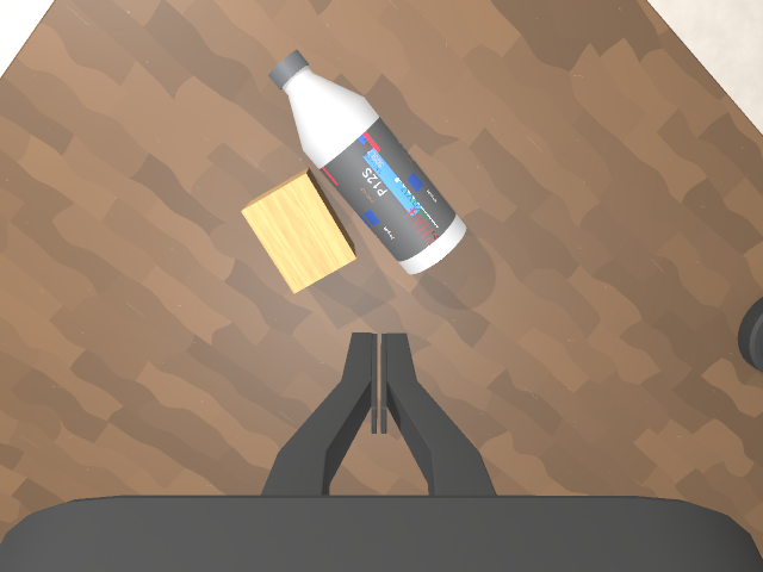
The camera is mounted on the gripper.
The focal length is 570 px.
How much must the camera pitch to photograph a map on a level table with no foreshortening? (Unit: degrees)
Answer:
17
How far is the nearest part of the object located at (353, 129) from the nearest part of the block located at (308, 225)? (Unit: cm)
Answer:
0.8
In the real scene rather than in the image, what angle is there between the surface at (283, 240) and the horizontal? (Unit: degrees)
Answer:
0
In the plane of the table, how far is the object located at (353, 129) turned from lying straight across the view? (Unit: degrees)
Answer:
50
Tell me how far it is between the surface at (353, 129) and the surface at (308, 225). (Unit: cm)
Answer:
8.3
